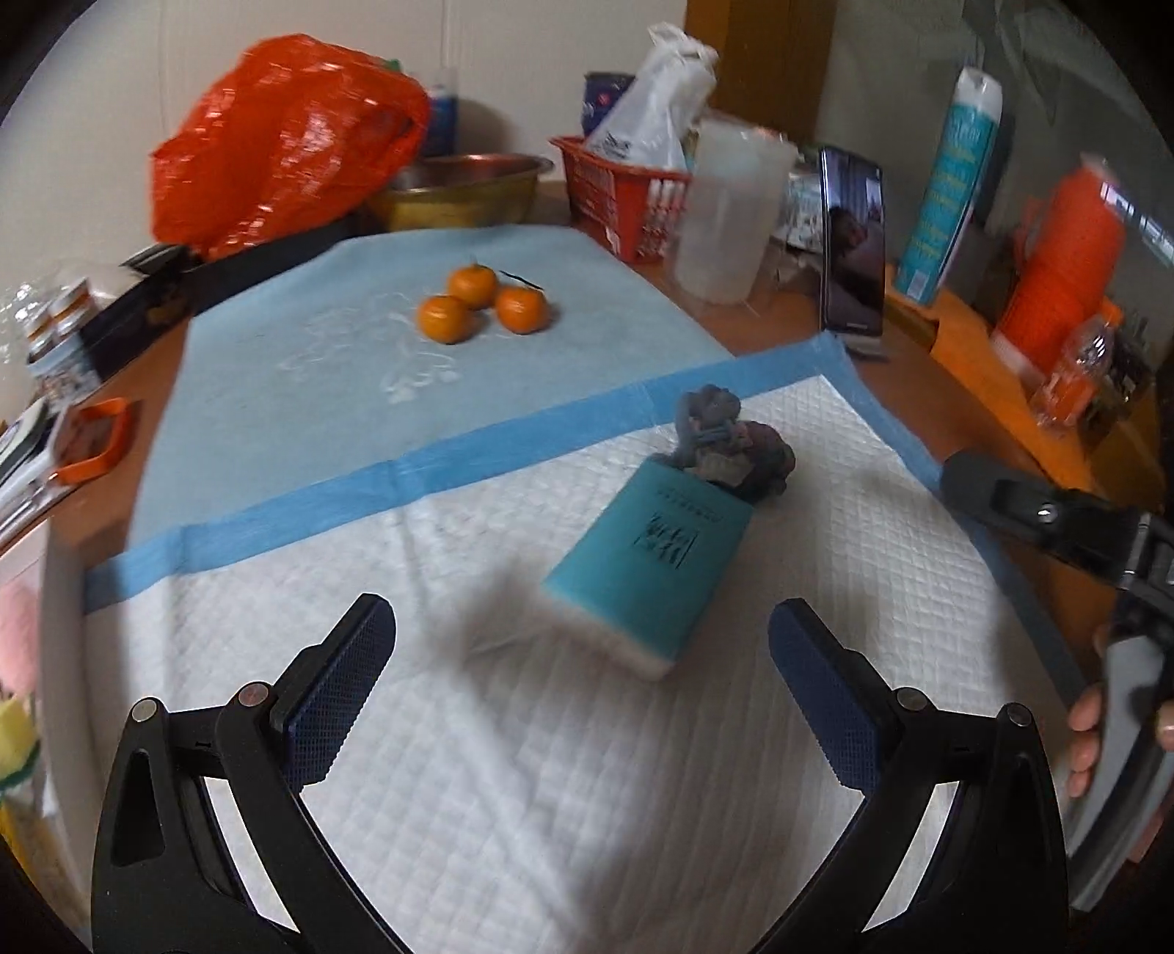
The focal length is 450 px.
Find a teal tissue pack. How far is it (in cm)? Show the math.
Location: (642, 574)
Edge pixels: (591, 526), (709, 598)
Span in pixels = √((709 - 591)² + (598 - 526)²) = 138 px
Real span ≈ 4.7 cm
Distance from the camera = focal length × real span / span in pixels = 450 × 4.7 / 138 = 15.3 cm
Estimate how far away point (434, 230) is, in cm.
34.1
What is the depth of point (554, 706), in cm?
14.1
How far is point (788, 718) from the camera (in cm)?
14.0
